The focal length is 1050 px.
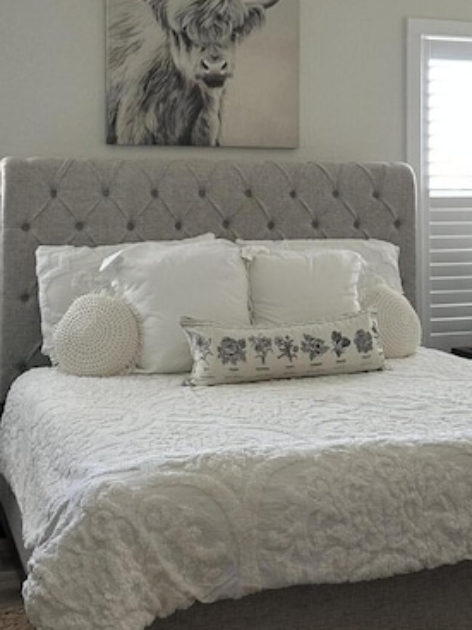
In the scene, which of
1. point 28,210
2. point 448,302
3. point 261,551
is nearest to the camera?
point 261,551

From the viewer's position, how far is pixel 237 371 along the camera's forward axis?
3.56 metres

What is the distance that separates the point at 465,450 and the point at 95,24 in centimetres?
266

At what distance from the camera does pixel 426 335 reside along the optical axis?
5069 millimetres

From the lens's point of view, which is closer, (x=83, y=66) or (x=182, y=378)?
(x=182, y=378)

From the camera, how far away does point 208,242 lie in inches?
161

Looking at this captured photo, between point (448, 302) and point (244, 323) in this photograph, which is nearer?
point (244, 323)

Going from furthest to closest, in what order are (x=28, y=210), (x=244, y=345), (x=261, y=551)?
(x=28, y=210)
(x=244, y=345)
(x=261, y=551)

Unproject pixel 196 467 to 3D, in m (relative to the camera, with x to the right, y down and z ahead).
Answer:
(-0.09, 0.34, 2.43)

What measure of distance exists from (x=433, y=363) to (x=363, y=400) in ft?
2.80

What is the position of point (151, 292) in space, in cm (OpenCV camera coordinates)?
(-30, -9, 384)

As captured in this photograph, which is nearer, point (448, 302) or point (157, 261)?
point (157, 261)

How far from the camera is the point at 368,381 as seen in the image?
3.57m

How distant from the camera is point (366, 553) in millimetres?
2463

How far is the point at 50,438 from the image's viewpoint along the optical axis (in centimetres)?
303

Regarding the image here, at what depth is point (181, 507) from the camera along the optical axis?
2351 mm

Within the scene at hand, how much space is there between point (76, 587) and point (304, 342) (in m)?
1.57

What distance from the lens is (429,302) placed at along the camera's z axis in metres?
5.09

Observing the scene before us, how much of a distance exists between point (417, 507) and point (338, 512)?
8.1 inches

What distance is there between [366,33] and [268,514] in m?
3.07

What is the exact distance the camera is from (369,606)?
8.47 feet

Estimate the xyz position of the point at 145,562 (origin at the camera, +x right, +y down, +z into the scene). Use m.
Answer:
(-0.19, 0.51, 2.31)

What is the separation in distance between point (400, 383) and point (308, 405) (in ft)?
1.66
